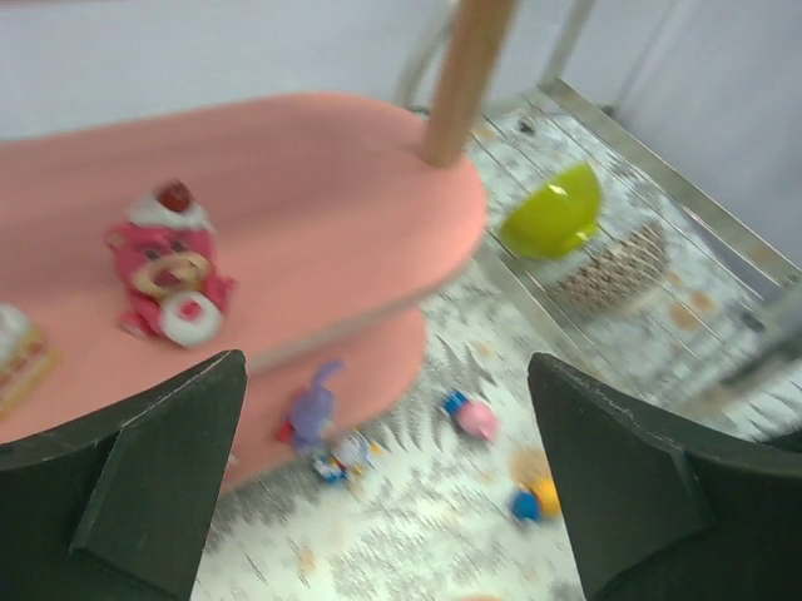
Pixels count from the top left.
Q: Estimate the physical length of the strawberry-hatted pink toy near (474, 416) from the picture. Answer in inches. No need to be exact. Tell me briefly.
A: I'd guess 2 inches.
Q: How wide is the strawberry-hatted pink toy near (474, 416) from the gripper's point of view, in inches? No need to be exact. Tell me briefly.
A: Approximately 1 inch.
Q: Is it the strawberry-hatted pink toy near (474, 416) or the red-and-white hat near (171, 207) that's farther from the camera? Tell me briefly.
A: That would be the strawberry-hatted pink toy.
